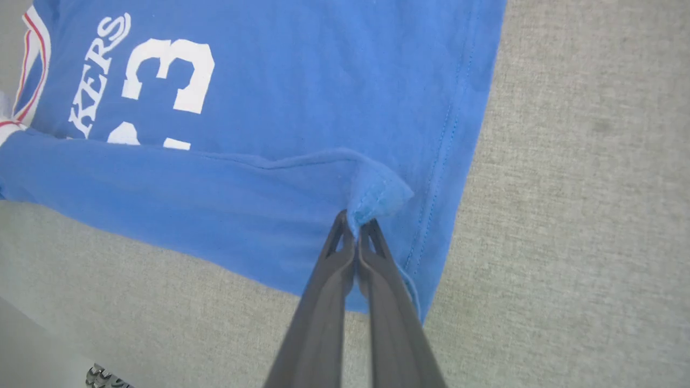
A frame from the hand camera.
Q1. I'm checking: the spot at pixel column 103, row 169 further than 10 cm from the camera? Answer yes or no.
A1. Yes.

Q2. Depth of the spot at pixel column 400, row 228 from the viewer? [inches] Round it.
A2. 5 in.

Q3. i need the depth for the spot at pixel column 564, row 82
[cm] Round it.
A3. 13 cm.

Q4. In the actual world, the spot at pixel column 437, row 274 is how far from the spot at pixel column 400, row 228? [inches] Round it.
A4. 1 in.

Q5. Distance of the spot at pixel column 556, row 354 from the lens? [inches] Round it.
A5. 5 in.

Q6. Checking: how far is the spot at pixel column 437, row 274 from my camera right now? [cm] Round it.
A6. 13 cm.

